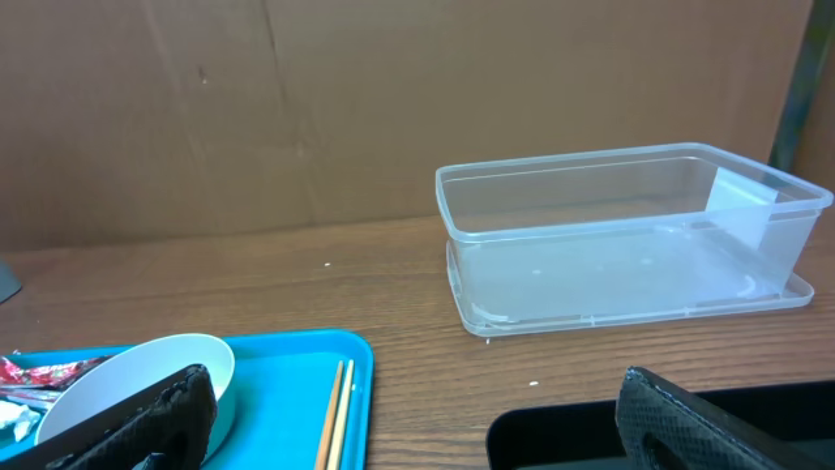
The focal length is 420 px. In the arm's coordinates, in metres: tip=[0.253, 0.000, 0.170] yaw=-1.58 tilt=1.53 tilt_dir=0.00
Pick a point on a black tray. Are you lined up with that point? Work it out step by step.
Black tray: at (555, 438)
Going straight down, the gripper lands: below the picture
Offset right in the picture ≈ 0.071 m
Offset up in the picture ≈ 0.107 m
Picture right, in the arm's axes = (cos(yaw), sin(yaw)) = (cos(-1.58), sin(-1.58)) = (-0.009, -1.000)
Picture up, in the arm's axes = (-sin(yaw), cos(yaw)) = (1.000, -0.009)
Move = offset right * picture right + offset up * picture up = 0.071 * (-0.009, -1.000) + 0.107 * (1.000, -0.009) = (0.106, -0.072) m
Goal = tip + move = (0.253, 0.000) + (0.106, -0.072) = (0.359, -0.072) m
Length of the move = sqrt(0.106^2 + (-0.072)^2) = 0.128 m
Lined up (within 0.02 m)? 0.128 >= 0.02, so no
